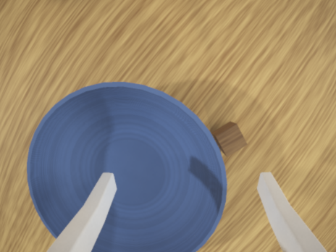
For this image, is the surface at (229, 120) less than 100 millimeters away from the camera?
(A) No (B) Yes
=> (A) No
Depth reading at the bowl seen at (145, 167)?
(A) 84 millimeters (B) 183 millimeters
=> (B) 183 millimeters
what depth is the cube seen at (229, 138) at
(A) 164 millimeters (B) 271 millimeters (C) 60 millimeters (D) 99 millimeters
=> (A) 164 millimeters
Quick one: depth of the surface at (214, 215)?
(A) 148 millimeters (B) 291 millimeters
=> (A) 148 millimeters
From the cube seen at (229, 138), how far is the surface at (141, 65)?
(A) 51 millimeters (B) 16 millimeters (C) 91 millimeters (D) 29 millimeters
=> (C) 91 millimeters
